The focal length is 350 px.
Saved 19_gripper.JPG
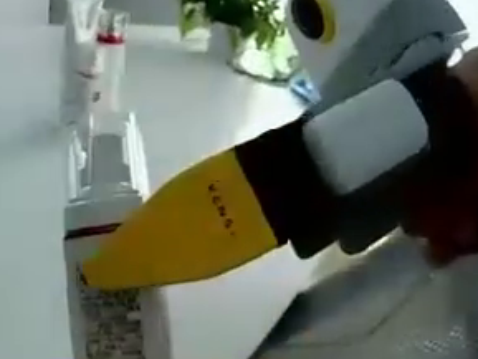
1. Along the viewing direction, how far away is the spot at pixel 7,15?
roughly 217.7cm
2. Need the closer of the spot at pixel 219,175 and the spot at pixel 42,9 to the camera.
the spot at pixel 219,175
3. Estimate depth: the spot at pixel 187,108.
roughly 63.0cm
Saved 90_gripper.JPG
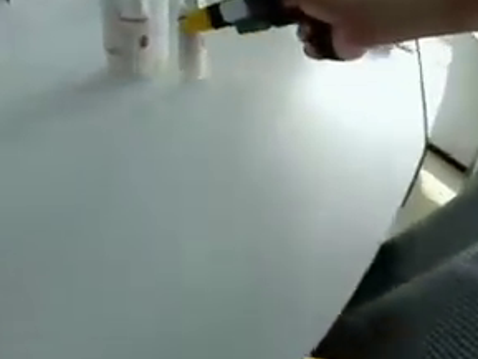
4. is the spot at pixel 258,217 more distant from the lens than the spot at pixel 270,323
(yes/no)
yes
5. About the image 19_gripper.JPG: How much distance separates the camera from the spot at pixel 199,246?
roughly 7.8cm
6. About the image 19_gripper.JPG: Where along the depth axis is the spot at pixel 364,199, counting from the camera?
roughly 8.2cm
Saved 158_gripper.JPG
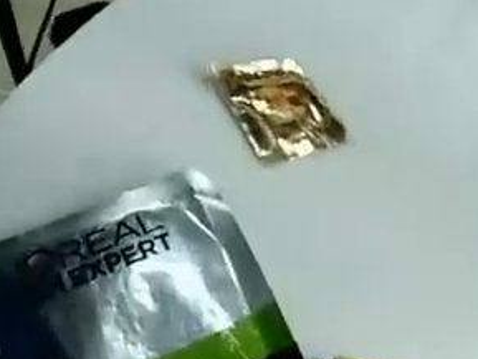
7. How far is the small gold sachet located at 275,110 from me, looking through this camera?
roughly 18.3cm
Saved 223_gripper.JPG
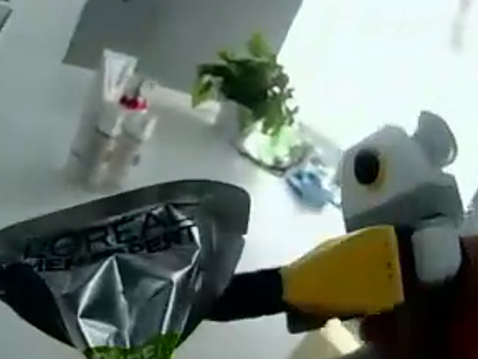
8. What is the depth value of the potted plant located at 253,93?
roughly 117.2cm
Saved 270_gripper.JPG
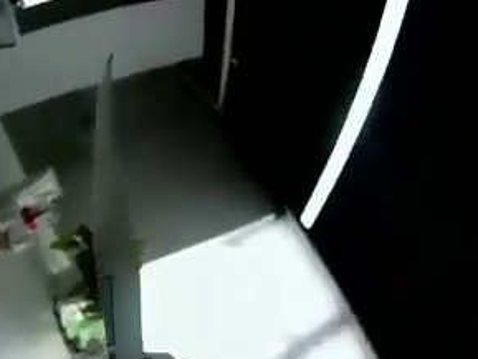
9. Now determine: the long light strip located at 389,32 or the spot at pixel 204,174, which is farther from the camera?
the spot at pixel 204,174
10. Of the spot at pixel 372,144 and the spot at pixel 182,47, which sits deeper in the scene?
the spot at pixel 182,47
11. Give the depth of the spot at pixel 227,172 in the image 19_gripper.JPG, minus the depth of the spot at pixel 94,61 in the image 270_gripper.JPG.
-275.1cm
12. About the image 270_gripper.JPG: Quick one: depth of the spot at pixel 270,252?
roughly 309.1cm
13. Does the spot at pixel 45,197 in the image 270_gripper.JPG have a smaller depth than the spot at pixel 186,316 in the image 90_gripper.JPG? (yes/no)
no
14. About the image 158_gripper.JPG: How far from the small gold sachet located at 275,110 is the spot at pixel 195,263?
roughly 9.4cm
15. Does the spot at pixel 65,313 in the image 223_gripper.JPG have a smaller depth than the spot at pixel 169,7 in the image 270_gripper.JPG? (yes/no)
yes
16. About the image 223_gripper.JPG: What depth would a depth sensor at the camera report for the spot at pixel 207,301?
roughly 9.6cm
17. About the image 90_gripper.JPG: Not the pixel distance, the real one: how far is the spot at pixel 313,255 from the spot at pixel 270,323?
roughly 6.8cm
